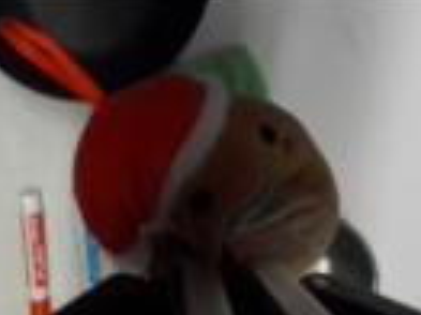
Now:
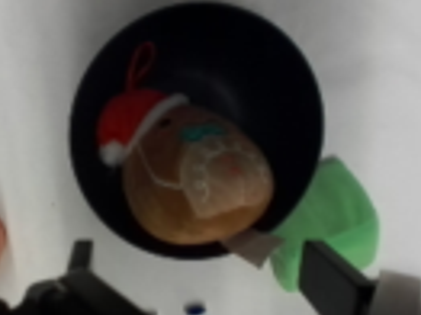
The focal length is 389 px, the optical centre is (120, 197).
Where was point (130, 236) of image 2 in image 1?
[2, 64]
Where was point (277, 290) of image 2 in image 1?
hidden
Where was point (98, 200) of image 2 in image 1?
out of view
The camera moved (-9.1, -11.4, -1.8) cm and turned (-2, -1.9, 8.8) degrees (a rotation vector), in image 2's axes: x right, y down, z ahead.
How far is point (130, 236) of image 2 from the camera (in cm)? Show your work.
Match in image 1: (2, 64)
Lens distortion: small
With the camera's turn undone = (2, 64) rotated by (2, 1.9, -8.8) degrees = (-5, 69)
Shift in y = 69 - 236 = -167 px
Pixels from centre = 69 - 197 = -128 px
Depth = (focal length * move down - pixels from centre * move ahead) / shift = (389 * (-11.4) - (-128) * (-1.8)) / (-167) = (-4434.6 - 230.4) / (-167) = -4665 / (-167) = 27.9 cm
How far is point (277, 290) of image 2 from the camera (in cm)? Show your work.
Match in image 1: hidden, so can't triangulate
Depth: about 35.3 cm
